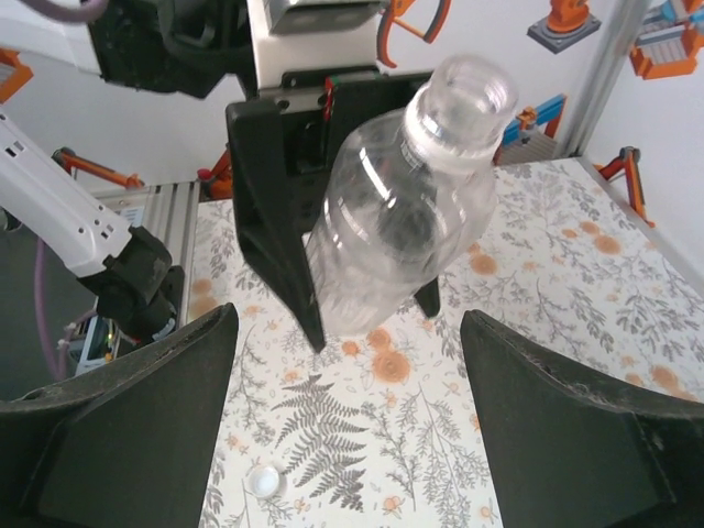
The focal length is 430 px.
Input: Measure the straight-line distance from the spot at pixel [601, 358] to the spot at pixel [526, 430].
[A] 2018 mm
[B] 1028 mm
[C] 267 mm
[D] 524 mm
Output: [D] 524 mm
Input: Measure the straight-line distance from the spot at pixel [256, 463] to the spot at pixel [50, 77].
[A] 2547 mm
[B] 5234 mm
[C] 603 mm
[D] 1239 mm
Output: [C] 603 mm
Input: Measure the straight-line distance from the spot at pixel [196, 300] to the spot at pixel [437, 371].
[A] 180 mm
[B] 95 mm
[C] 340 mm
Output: [C] 340 mm
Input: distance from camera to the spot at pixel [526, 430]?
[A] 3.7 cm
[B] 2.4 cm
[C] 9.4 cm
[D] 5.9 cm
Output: [C] 9.4 cm
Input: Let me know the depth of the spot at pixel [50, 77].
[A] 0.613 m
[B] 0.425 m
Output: [A] 0.613 m
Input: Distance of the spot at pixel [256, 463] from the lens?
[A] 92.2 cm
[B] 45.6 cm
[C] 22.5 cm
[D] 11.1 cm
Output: [B] 45.6 cm
